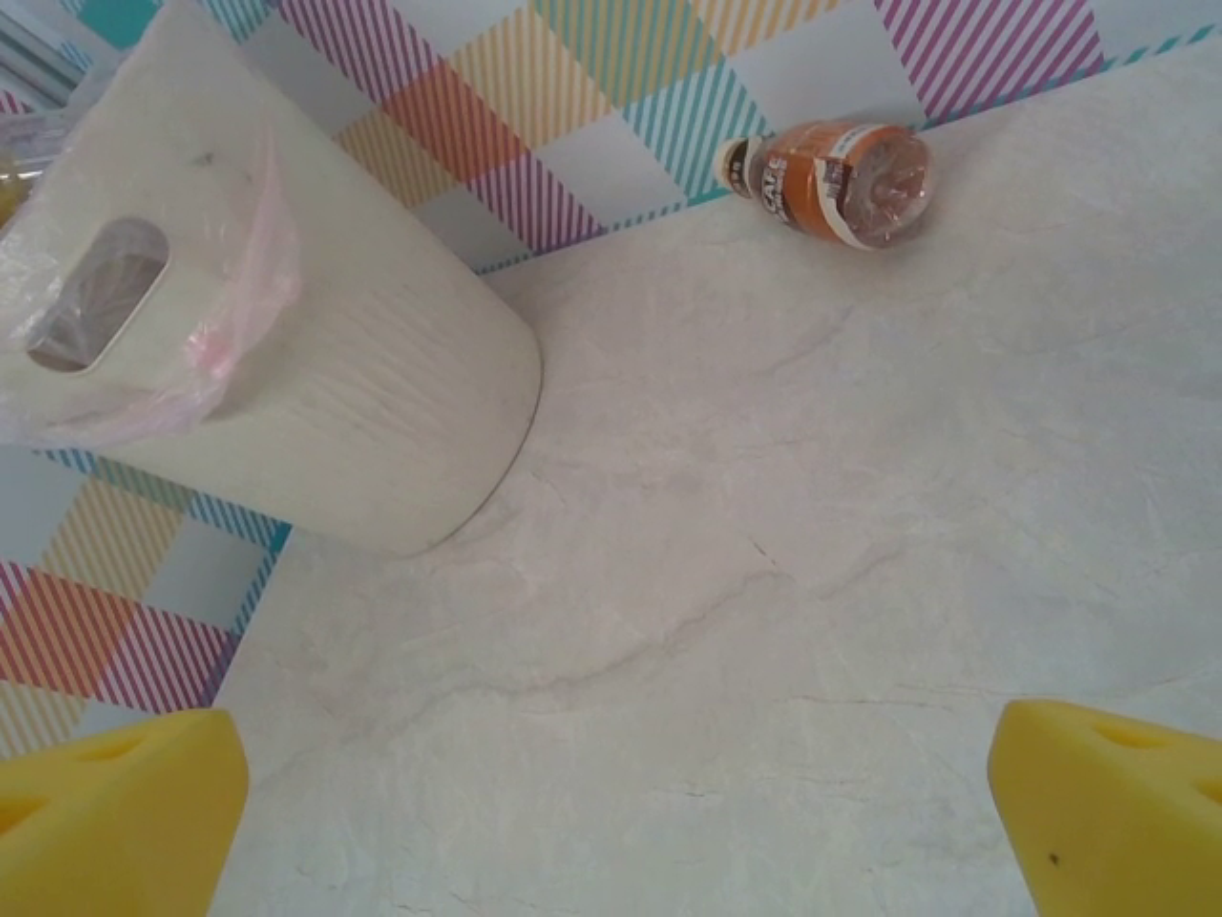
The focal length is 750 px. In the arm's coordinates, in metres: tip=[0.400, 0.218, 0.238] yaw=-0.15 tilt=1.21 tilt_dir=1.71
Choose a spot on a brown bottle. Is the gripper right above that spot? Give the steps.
Brown bottle: pixel (846, 182)
Where the gripper would land: (1046, 913)
Error right in the picture: about 0.026 m (measured in the arm's xy plane; from this camera angle, the point appears left of the landing spot)
Error up in the picture: about 0.292 m
Picture right, in the arm's axes = (cos(yaw), sin(yaw)) = (cos(-0.15), sin(-0.15)) = (0.989, -0.149)
Picture up, in the arm's axes = (-sin(yaw), cos(yaw)) = (0.149, 0.989)
Move = error right * picture right + error up * picture up = 0.026 * (0.989, -0.149) + 0.292 * (0.149, 0.989) = (0.069, 0.285) m
Target = tip + move = (0.400, 0.218) + (0.069, 0.285) = (0.469, 0.503) m
Length of the move = sqrt(0.069^2 + 0.285^2) = 0.293 m
Lined up (within 0.02 m)? 0.293 >= 0.02, so no
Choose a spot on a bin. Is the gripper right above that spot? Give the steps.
Bin: pixel (367, 428)
Where the gripper would land: (1046, 913)
Error right in the picture: about -0.263 m
Error up in the picture: about 0.258 m
Picture right, in the arm's axes = (cos(yaw), sin(yaw)) = (cos(-0.15), sin(-0.15)) = (0.989, -0.149)
Picture up, in the arm's axes = (-sin(yaw), cos(yaw)) = (0.149, 0.989)
Move = error right * picture right + error up * picture up = -0.263 * (0.989, -0.149) + 0.258 * (0.149, 0.989) = (-0.222, 0.294) m
Target = tip + move = (0.400, 0.218) + (-0.222, 0.294) = (0.178, 0.512) m
Length of the move = sqrt((-0.222)^2 + 0.294^2) = 0.368 m
Lined up (within 0.02 m)? 0.368 >= 0.02, so no
